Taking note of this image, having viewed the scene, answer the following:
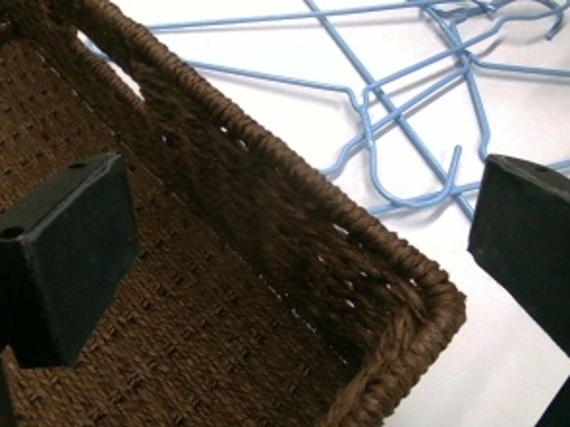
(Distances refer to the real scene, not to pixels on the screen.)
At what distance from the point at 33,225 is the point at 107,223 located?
21 mm

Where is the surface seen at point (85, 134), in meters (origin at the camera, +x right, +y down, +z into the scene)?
(-0.131, -0.052, 0.272)

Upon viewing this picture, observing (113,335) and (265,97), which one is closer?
(113,335)

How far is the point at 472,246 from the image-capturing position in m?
0.099

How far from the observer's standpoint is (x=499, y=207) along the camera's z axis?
89 mm

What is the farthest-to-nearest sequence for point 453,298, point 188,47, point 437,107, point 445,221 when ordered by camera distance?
point 188,47
point 437,107
point 445,221
point 453,298

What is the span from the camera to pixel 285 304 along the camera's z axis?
21.4 centimetres

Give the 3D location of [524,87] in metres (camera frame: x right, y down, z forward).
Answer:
(0.178, -0.093, 0.311)

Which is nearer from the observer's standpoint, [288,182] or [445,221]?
[288,182]

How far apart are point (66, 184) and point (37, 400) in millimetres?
155

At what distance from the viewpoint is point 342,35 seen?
1.107 feet

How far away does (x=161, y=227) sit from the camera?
0.236m

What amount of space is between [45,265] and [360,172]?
8.66 inches

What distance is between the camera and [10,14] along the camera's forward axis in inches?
12.11

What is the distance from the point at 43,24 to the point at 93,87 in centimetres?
4.8

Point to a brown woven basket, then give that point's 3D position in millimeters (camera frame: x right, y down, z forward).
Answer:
[238,263], at (-25, 27, 225)

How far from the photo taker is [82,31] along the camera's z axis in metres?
0.186

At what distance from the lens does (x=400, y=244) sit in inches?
4.15
